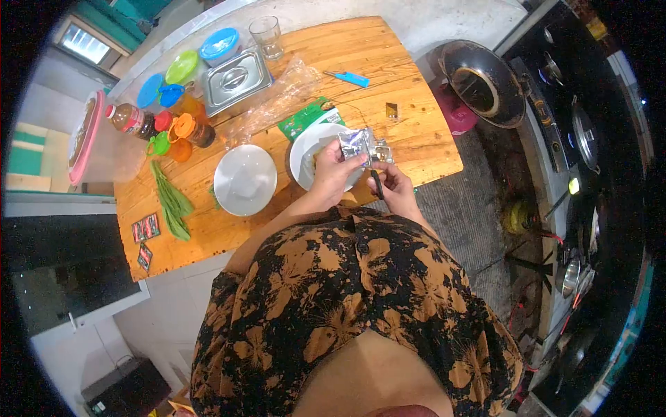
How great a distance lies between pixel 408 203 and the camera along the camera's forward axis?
0.353 metres

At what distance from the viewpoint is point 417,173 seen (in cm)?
49.4

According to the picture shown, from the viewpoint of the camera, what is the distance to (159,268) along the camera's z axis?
19.60 inches

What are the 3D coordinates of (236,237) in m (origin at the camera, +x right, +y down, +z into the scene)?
(-0.245, 0.065, 0.504)

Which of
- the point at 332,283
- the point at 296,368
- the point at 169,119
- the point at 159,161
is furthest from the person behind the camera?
the point at 159,161

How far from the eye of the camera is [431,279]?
20.8 cm

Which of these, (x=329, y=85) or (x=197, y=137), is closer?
(x=197, y=137)

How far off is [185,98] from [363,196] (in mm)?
518

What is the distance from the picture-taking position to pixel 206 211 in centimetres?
50.5

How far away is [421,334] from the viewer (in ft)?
0.575

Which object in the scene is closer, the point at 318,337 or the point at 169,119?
the point at 318,337

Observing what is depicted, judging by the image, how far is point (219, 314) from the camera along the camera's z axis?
222mm

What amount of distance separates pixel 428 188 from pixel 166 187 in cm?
137.6

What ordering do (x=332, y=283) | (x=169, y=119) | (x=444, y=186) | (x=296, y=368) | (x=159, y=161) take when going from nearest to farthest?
(x=296, y=368) < (x=332, y=283) < (x=169, y=119) < (x=159, y=161) < (x=444, y=186)

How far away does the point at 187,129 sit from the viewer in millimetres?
394

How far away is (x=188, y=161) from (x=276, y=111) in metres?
0.292

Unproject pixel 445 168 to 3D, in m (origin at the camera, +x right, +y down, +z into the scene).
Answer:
(0.294, -0.112, 0.491)

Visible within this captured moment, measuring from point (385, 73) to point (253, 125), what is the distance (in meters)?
0.382

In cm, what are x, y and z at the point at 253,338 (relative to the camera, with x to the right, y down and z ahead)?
(-7.8, 12.5, 17.4)

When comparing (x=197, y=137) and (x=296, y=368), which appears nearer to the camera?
(x=296, y=368)

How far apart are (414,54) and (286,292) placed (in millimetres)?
1075

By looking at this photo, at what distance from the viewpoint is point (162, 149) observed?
0.405m

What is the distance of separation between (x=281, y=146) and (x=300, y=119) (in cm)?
8.5
